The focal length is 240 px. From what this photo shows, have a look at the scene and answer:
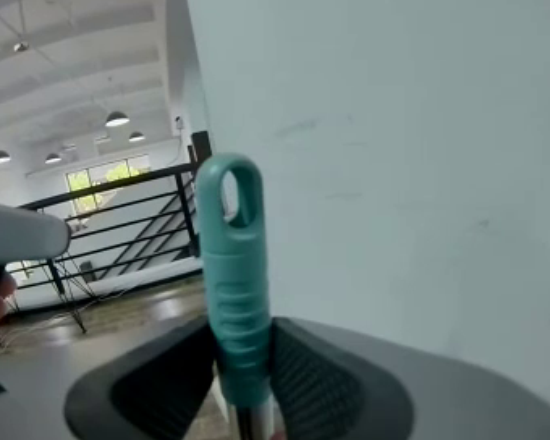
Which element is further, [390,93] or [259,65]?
[259,65]

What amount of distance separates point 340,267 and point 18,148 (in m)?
7.870

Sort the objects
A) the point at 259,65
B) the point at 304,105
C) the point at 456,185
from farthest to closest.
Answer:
the point at 259,65 → the point at 304,105 → the point at 456,185

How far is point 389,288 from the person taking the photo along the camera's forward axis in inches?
10.36

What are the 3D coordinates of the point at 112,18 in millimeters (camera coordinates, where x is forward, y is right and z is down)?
(2480, -2419, -3047)

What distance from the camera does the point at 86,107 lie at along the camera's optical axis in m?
4.564

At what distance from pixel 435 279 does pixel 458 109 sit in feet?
0.462

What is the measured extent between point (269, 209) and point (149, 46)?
16.433 ft

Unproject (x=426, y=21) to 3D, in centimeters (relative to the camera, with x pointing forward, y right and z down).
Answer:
(13.5, 11.8, -14.1)

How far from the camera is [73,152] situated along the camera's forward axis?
4869 millimetres

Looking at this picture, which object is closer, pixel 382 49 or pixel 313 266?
pixel 382 49

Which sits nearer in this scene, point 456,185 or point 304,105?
point 456,185

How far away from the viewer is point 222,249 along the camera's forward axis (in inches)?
3.38

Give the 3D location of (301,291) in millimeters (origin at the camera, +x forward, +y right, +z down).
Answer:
(507, 56, 150)

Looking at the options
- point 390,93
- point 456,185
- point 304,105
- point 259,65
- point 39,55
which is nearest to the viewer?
point 456,185

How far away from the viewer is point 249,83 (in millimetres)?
473

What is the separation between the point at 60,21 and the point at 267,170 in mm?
4291

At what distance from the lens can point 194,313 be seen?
156.0 centimetres

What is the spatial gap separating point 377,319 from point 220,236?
280 mm

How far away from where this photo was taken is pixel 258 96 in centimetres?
45.1

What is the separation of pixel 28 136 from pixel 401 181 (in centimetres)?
781.9

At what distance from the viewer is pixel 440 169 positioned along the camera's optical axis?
17.3 cm

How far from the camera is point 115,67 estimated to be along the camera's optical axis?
3.766 m
